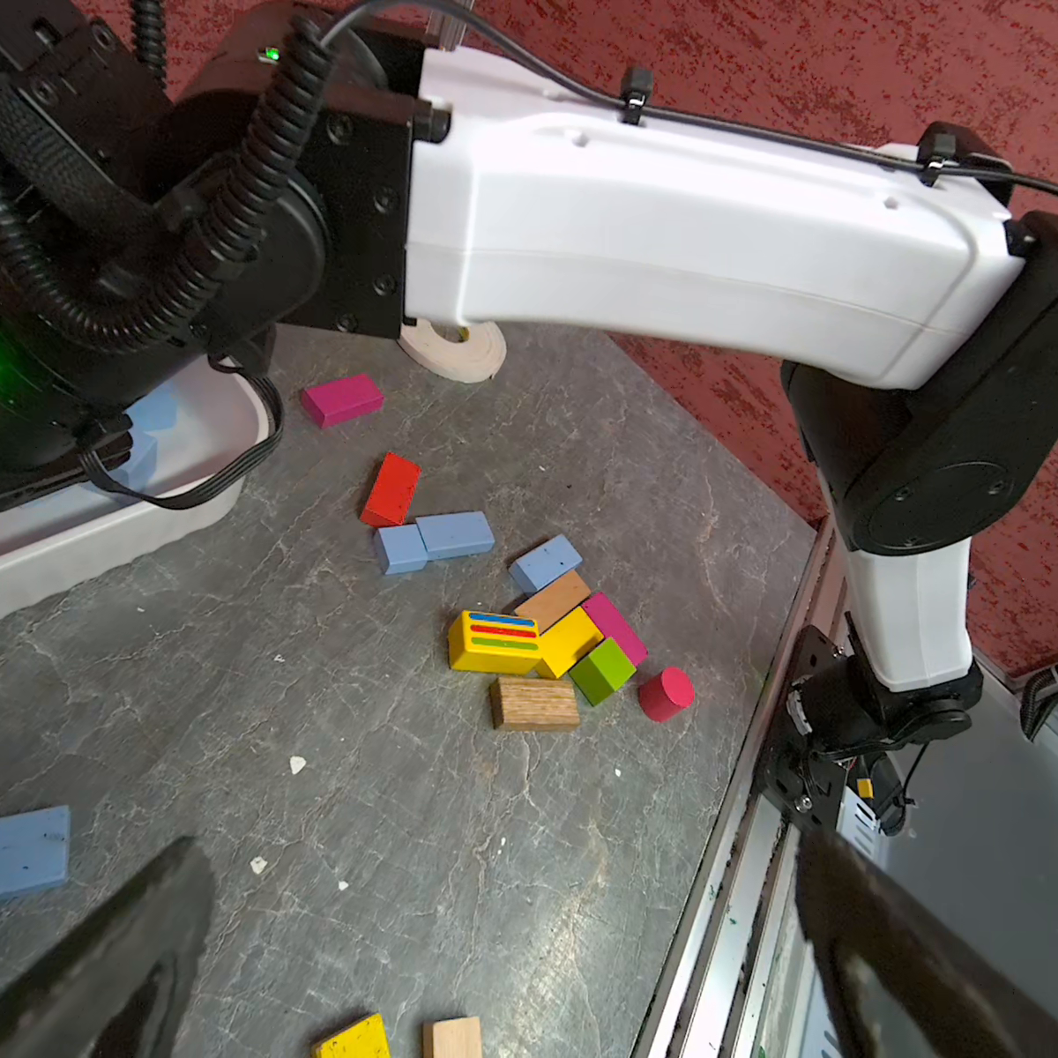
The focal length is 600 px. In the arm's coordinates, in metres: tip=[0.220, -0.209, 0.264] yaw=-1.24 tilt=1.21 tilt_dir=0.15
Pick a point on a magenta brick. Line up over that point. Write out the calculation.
Magenta brick: pixel (344, 398)
Where the gripper would land: (275, 994)
Gap right in the picture ≈ -0.034 m (as if seen from straight overhead; perspective puts the point's pixel right of the landing spot)
Gap up in the picture ≈ 0.360 m
Picture right, in the arm's axes = (cos(yaw), sin(yaw)) = (cos(-1.24), sin(-1.24)) = (0.325, -0.946)
Picture up, in the arm's axes = (-sin(yaw), cos(yaw)) = (0.946, 0.325)
Move = gap right * picture right + gap up * picture up = -0.034 * (0.325, -0.946) + 0.360 * (0.946, 0.325) = (0.330, 0.149) m
New position = tip + move = (0.220, -0.209) + (0.330, 0.149) = (0.550, -0.060) m
Length of the move = sqrt(0.330^2 + 0.149^2) = 0.362 m
Lined up before moving (within 0.02 m)? 0.362 >= 0.02, so no
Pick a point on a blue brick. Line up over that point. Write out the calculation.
Blue brick: pixel (555, 556)
Where the gripper would land: (275, 994)
Gap right in the picture ≈ 0.153 m
Gap up in the picture ≈ 0.270 m
Picture right, in the arm's axes = (cos(yaw), sin(yaw)) = (cos(-1.24), sin(-1.24)) = (0.325, -0.946)
Picture up, in the arm's axes = (-sin(yaw), cos(yaw)) = (0.946, 0.325)
Move = gap right * picture right + gap up * picture up = 0.153 * (0.325, -0.946) + 0.270 * (0.946, 0.325) = (0.305, -0.057) m
New position = tip + move = (0.220, -0.209) + (0.305, -0.057) = (0.525, -0.266) m
Length of the move = sqrt(0.305^2 + (-0.057)^2) = 0.310 m
Lined up before moving (within 0.02 m)? 0.310 >= 0.02, so no
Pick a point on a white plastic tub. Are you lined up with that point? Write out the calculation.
White plastic tub: pixel (73, 534)
Where the gripper would land: (275, 994)
Gap right in the picture ≈ -0.138 m
Gap up in the picture ≈ 0.155 m
Picture right, in the arm's axes = (cos(yaw), sin(yaw)) = (cos(-1.24), sin(-1.24)) = (0.325, -0.946)
Picture up, in the arm's axes = (-sin(yaw), cos(yaw)) = (0.946, 0.325)
Move = gap right * picture right + gap up * picture up = -0.138 * (0.325, -0.946) + 0.155 * (0.946, 0.325) = (0.102, 0.181) m
New position = tip + move = (0.220, -0.209) + (0.102, 0.181) = (0.322, -0.028) m
Length of the move = sqrt(0.102^2 + 0.181^2) = 0.208 m
Lined up (within 0.02 m)? 0.208 >= 0.02, so no
